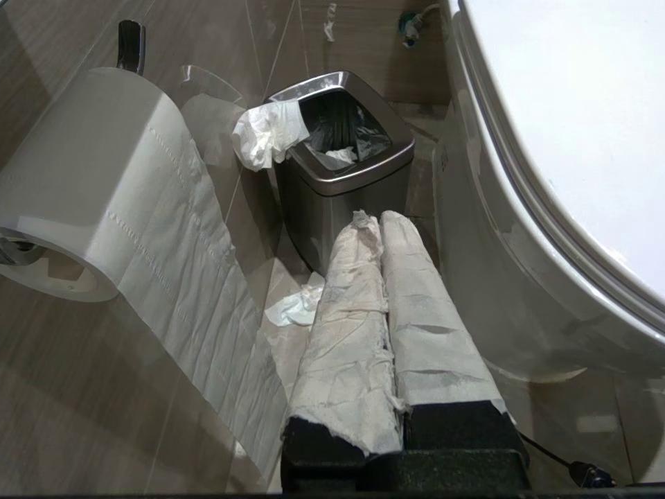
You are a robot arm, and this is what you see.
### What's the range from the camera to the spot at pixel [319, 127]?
79.2 cm

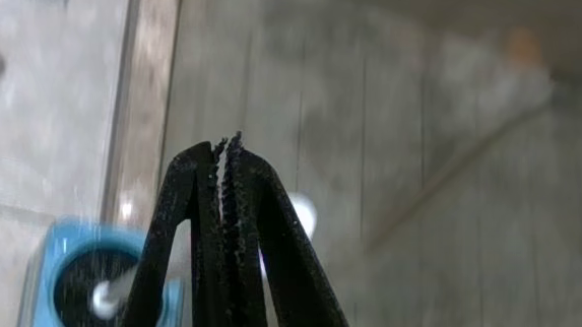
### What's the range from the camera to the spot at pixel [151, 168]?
60.8 cm

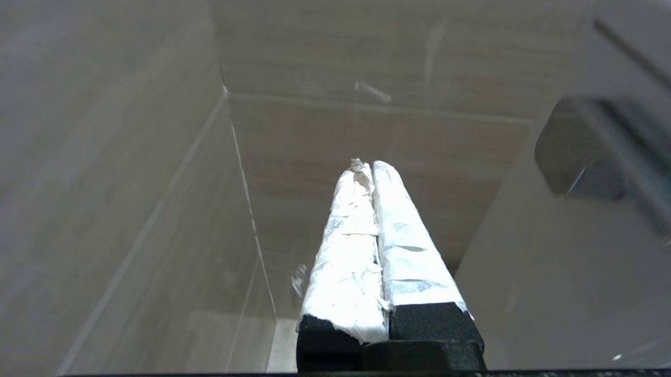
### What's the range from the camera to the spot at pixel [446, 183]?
41.9 cm

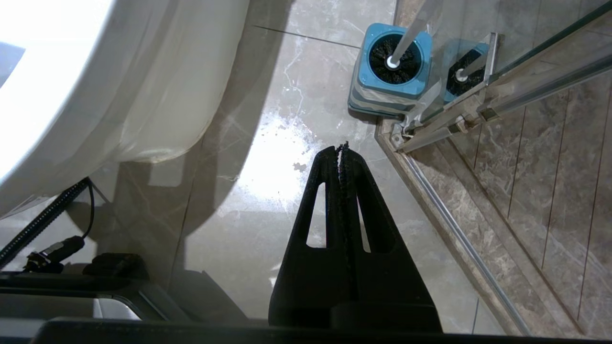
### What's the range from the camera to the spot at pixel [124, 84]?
27.6 cm

